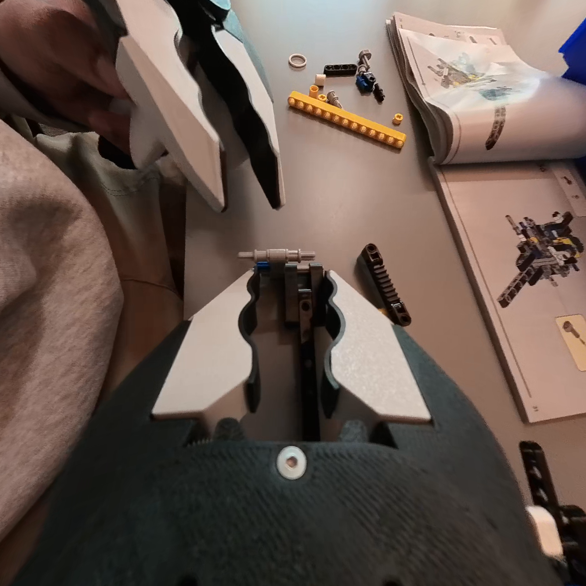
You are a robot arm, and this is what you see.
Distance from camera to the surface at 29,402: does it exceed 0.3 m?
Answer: No.
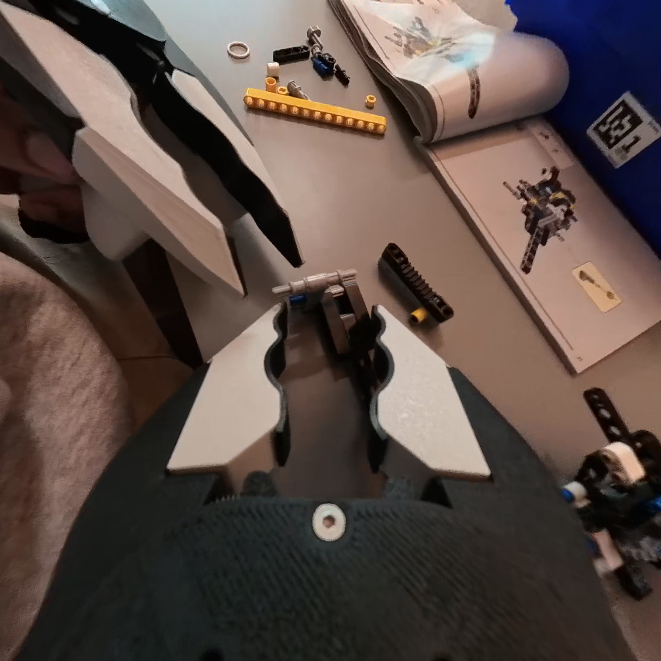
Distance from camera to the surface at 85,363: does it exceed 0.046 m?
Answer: Yes.
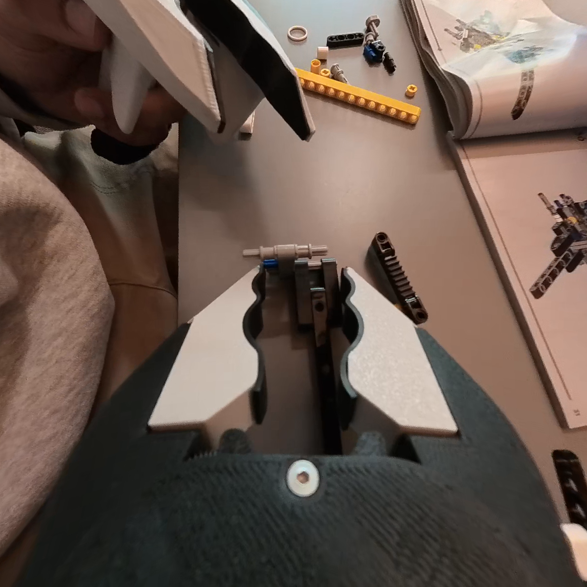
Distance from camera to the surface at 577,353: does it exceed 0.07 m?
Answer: Yes.
